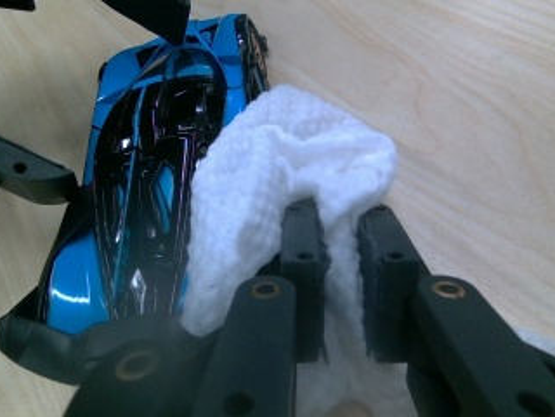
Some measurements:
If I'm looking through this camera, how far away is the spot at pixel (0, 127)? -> 20.9 centimeters
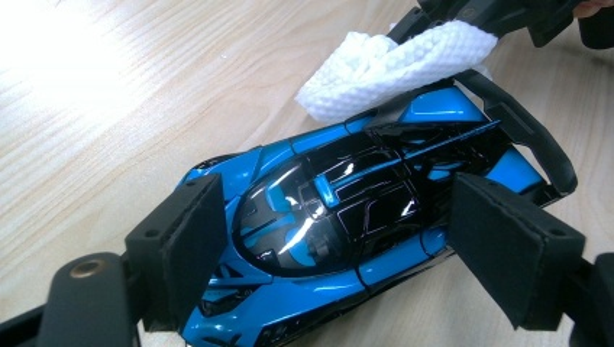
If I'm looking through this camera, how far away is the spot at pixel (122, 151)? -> 14.5 centimeters
